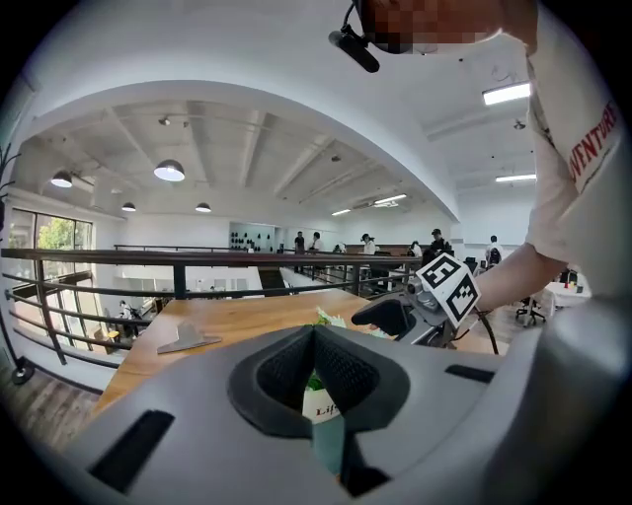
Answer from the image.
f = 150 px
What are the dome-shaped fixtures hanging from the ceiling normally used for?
Lighting the room
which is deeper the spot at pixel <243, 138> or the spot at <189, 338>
the spot at pixel <243, 138>
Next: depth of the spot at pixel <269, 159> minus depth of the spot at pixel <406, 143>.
2.34 metres
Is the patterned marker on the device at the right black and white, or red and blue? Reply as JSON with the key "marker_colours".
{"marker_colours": "black and white"}
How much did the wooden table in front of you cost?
Can't tell from the photo
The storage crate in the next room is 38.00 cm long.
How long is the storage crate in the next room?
38.00 cm
